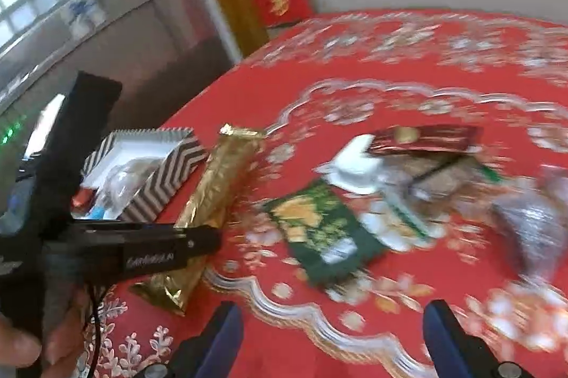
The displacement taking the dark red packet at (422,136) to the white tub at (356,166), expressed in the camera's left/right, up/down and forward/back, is 1.8 inches left, 0.8 inches down and 0.9 inches forward.
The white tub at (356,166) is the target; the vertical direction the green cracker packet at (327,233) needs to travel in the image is up.
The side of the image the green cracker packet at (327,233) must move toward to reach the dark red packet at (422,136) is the right.
